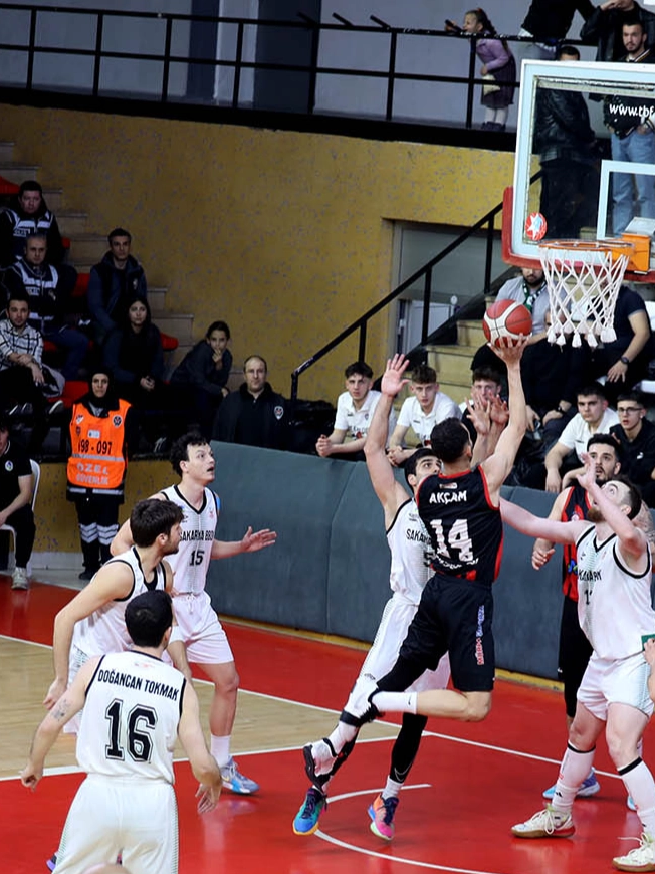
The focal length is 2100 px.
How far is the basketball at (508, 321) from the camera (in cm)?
1225.0
